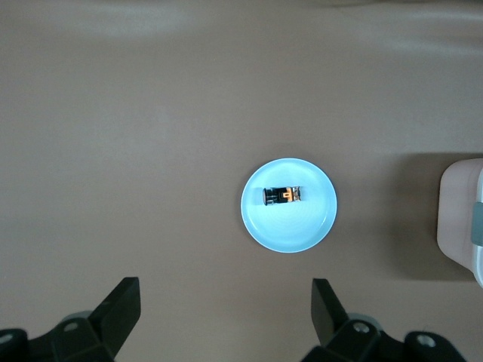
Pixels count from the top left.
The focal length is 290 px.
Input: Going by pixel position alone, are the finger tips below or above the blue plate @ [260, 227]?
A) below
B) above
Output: A)
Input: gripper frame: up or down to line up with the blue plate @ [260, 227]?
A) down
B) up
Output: A)
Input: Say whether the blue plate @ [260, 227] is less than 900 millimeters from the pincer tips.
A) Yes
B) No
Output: A)
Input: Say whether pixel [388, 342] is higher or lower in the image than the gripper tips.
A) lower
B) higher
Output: A)
